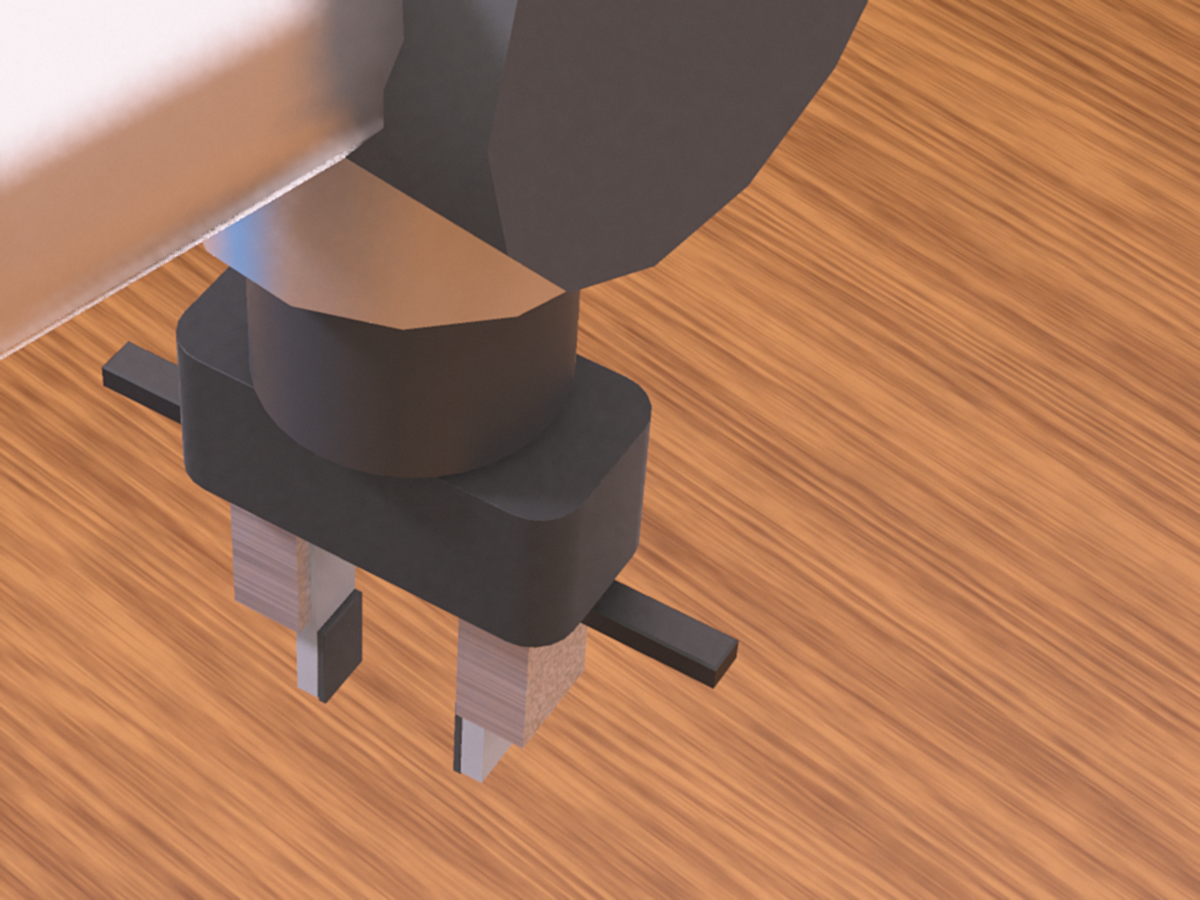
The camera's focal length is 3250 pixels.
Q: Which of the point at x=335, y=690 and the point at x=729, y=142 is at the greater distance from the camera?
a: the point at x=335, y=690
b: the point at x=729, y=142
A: a: the point at x=335, y=690
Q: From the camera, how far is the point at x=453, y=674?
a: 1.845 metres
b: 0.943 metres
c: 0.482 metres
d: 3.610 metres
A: a: 1.845 metres
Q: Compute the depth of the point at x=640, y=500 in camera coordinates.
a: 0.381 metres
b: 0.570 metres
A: b: 0.570 metres
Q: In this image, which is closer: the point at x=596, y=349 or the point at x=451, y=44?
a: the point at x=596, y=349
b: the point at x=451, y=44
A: b: the point at x=451, y=44
